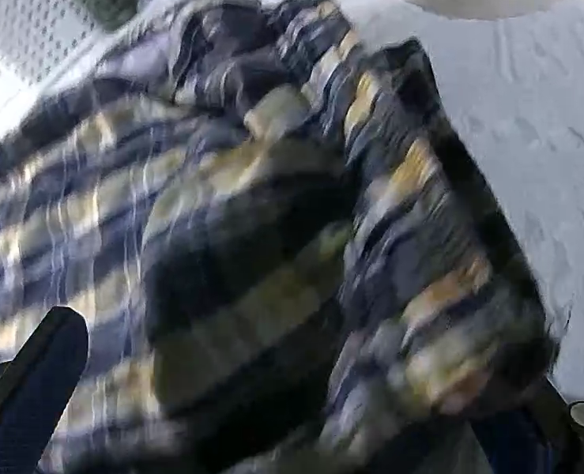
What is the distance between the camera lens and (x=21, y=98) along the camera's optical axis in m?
0.399

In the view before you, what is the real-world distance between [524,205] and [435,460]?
74 mm

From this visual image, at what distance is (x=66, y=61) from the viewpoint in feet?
1.205

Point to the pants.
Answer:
(238, 194)

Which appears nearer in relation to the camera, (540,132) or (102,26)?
(540,132)

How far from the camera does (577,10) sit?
0.488 feet

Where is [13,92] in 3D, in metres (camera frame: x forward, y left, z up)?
(0.412, 0.280, 0.139)

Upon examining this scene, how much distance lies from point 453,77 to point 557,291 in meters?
0.089

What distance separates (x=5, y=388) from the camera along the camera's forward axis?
0.079 metres

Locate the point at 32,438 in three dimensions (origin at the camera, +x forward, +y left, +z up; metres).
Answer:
(0.082, 0.051, -0.043)

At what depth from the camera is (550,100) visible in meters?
0.139

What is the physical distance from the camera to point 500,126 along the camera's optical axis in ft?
0.476

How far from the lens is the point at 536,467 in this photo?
7.1 cm

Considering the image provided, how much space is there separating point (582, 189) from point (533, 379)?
0.069 m

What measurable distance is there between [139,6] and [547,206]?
1.191ft

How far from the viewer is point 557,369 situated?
0.104m
